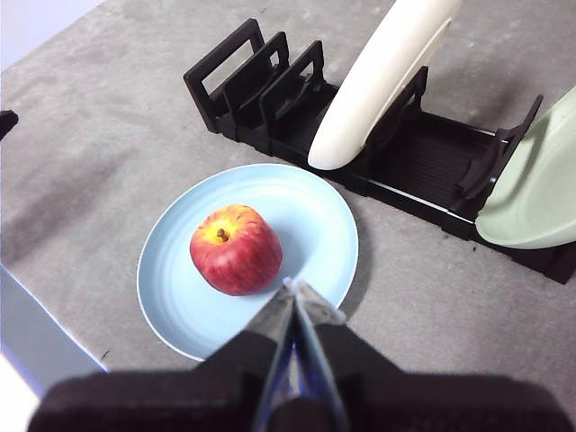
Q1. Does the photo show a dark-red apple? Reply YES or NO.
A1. YES

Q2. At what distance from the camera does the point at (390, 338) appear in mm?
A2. Relative to the camera, the point at (390, 338) sits at a depth of 317 millimetres.

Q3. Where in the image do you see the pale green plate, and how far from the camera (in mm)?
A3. (536, 194), 334 millimetres

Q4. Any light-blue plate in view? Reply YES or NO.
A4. YES

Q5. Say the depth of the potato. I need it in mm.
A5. I can't spot any potato.

